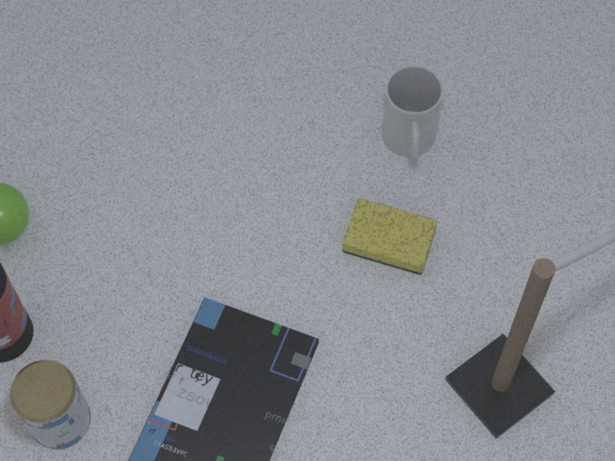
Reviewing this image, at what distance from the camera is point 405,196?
1641 millimetres

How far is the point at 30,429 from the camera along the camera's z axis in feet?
4.718

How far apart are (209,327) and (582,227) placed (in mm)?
491

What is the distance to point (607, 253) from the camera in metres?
1.602

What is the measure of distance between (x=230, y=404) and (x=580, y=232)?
496mm

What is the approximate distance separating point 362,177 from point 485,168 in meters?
0.161

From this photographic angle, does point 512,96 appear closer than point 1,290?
No

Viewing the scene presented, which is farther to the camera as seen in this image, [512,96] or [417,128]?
[512,96]

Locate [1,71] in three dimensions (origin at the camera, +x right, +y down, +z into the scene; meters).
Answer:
(-0.418, -0.217, 1.732)

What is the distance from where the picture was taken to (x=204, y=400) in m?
1.508

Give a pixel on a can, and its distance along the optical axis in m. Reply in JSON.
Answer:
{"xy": [51, 404], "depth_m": 1.404}

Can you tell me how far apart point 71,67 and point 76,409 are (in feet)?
1.724

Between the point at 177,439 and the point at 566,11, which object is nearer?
the point at 177,439

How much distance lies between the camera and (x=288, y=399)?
150.8cm

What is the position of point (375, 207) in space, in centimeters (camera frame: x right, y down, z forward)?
(8.6, -3.0, 160.2)

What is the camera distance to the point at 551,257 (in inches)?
63.02

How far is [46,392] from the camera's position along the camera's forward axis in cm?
141.1

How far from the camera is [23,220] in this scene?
5.182ft
